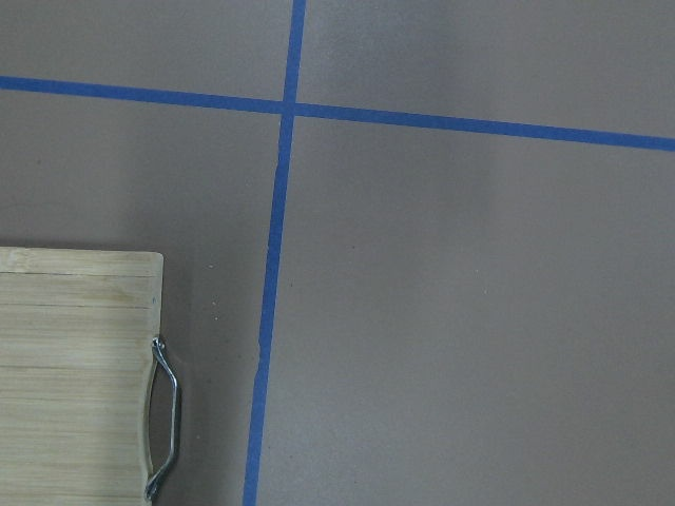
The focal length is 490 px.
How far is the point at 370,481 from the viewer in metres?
0.382

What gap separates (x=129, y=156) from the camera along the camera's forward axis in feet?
1.262

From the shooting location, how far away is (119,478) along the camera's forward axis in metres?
0.358

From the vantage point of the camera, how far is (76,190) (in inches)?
15.01

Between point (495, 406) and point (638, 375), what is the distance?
121 mm

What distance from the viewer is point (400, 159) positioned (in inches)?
15.51

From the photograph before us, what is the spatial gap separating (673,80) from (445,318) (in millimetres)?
279

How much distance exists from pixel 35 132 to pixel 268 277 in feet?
0.710

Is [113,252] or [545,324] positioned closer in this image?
[113,252]

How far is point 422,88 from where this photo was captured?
39.8 centimetres

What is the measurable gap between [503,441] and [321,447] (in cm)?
14.5

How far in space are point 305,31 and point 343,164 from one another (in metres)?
0.114

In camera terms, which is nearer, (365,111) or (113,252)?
(113,252)

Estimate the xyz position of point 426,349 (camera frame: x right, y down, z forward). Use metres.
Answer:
(0.071, 0.078, 0.388)

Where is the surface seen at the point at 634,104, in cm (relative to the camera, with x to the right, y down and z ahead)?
(24.7, -12.2, 40.4)

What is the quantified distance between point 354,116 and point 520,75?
14.2 cm

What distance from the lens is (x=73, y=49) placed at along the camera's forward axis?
38.7 centimetres

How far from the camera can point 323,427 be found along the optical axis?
1.253ft

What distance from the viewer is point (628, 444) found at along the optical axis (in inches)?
15.41

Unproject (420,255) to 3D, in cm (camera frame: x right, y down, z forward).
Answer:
(6.6, 0.3, 39.1)
